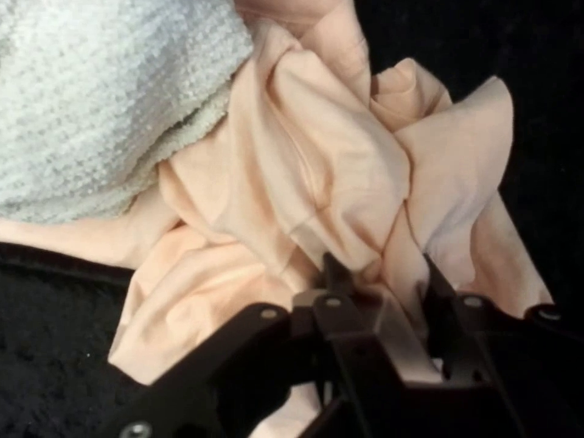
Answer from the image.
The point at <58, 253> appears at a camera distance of 268 mm.
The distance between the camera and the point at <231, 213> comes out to 172 mm.
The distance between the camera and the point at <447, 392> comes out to 94 mm.
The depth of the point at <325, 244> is 158 mm.
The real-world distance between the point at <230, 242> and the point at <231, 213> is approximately 22 mm.
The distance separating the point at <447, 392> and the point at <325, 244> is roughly 73 mm.
